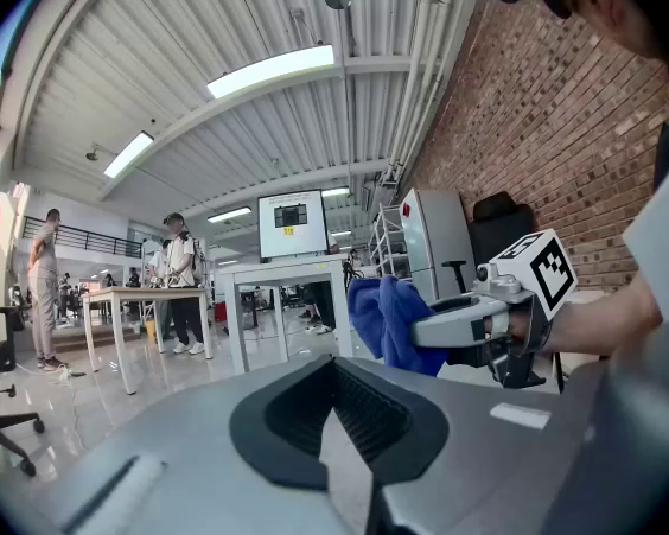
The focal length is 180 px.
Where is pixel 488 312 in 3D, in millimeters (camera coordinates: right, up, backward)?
(135, -39, -128)

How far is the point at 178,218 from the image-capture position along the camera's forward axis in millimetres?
1607

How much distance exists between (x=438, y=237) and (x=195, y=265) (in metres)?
2.561

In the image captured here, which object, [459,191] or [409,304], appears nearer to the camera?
[409,304]

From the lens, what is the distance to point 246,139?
84.41 inches

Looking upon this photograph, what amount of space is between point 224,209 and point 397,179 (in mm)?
3873

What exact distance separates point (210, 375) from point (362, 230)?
3966 millimetres

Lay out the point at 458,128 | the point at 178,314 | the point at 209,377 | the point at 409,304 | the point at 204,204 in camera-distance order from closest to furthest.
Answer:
the point at 409,304, the point at 209,377, the point at 458,128, the point at 178,314, the point at 204,204

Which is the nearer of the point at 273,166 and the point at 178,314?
the point at 178,314

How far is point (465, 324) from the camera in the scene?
13.4cm

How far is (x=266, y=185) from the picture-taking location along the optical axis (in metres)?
3.327

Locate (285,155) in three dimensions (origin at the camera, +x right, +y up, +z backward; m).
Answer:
(-0.831, 1.917, -2.717)

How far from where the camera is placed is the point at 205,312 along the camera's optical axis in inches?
63.17

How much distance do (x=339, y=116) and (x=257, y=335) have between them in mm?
3436

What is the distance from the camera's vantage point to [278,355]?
5.382 ft

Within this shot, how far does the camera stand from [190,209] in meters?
3.423

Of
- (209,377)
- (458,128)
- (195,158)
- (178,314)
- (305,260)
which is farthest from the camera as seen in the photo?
(195,158)

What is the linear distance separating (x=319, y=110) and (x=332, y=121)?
0.880 feet

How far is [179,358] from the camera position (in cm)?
143.6

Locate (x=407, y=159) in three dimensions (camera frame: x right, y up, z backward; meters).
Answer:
(1.195, 1.761, -2.561)

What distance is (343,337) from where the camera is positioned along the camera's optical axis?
748 millimetres

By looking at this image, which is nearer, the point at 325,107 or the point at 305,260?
the point at 305,260

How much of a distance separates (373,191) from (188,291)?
12.656 feet
